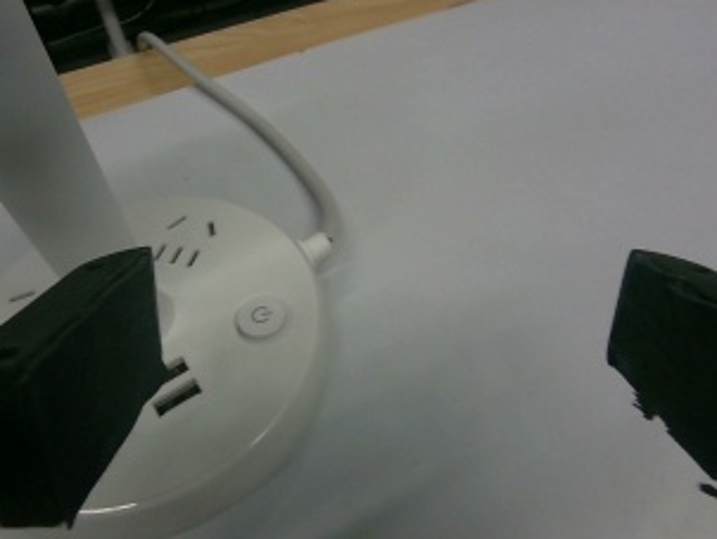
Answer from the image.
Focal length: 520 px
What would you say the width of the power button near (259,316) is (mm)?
15 mm.
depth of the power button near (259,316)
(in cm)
16.0 cm.
